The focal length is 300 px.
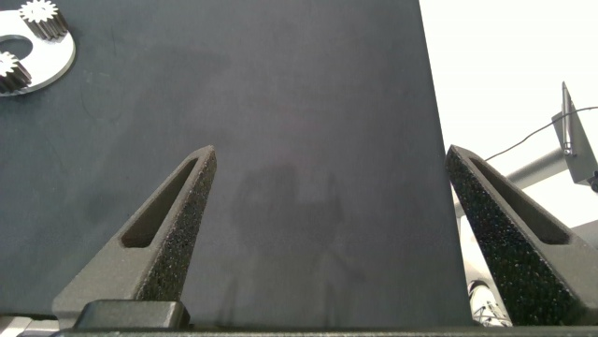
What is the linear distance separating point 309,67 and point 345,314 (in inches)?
13.41

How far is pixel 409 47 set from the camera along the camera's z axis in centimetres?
52.0

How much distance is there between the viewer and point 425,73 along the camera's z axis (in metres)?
0.500

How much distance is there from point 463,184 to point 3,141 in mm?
457

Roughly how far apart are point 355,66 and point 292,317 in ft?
1.206

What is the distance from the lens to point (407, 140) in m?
0.435

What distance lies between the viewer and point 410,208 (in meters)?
0.392

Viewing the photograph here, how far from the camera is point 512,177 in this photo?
76.1cm

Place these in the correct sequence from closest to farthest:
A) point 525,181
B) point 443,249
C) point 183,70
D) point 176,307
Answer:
point 176,307, point 443,249, point 183,70, point 525,181

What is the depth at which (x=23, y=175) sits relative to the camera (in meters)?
0.326

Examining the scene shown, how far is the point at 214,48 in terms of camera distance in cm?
44.6

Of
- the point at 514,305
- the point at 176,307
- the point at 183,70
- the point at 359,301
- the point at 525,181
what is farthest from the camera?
the point at 525,181

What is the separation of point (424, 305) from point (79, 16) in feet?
1.954

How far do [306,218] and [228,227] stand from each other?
91mm

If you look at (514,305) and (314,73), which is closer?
(514,305)

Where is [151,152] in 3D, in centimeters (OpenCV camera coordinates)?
(-18.2, -2.0, 36.3)

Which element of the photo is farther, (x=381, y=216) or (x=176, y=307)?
(x=381, y=216)

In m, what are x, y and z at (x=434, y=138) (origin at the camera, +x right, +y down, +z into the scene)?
(0.193, -0.045, 0.446)

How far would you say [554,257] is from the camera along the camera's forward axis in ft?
0.238

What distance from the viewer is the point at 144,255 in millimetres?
74

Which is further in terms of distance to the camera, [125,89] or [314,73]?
[314,73]

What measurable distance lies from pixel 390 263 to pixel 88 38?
49.7 cm

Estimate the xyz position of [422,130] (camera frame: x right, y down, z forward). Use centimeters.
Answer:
(17.7, -5.7, 44.8)
